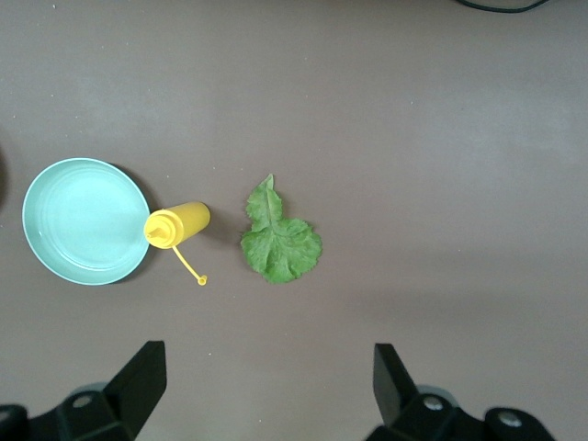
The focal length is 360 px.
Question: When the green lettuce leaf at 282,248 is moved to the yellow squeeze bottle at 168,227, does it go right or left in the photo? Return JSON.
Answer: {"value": "left"}

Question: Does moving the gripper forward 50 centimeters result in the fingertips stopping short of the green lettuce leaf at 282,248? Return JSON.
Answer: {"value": false}

